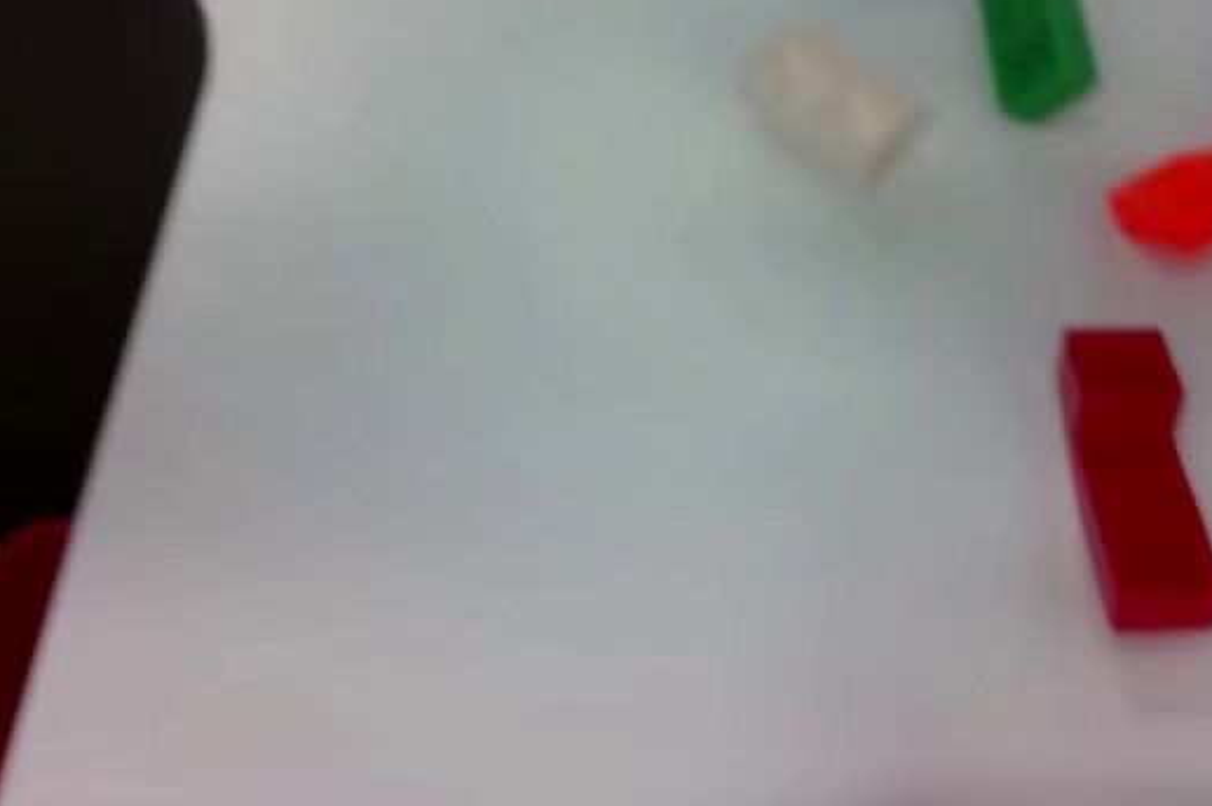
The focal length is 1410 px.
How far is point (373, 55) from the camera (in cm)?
28.8
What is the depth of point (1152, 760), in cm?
20.8
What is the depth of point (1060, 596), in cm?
22.1
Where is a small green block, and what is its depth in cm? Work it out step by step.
Pixel: (1032, 3)
Opposite edges: (987, 40), (1083, 19)
Span in the image = sqrt((1083 - 987)**2 + (40 - 19)**2) = 98 px
Actual span ~ 1.8 cm
Depth = focal length * actual span / span in the image = 1410 * 1.8 / 98 = 25.9 cm
